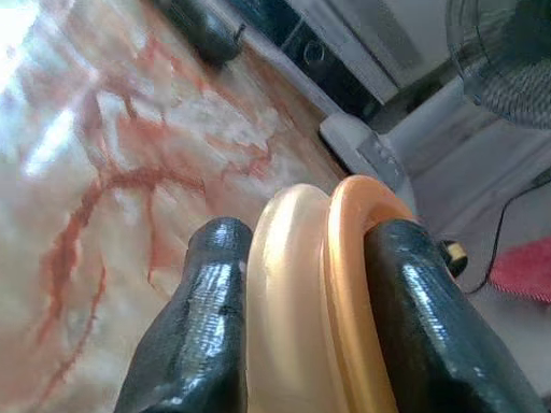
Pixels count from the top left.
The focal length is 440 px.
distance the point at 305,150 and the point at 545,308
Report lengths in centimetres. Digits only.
57.0
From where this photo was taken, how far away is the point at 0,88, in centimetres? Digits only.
21.7
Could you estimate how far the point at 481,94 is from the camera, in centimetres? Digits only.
68.7
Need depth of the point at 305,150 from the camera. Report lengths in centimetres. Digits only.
58.9
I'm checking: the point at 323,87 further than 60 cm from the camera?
yes
